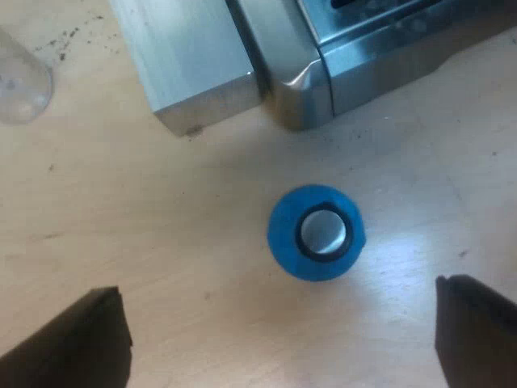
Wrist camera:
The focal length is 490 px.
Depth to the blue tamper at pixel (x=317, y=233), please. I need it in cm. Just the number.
19.4
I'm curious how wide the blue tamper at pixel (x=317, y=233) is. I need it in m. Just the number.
0.050
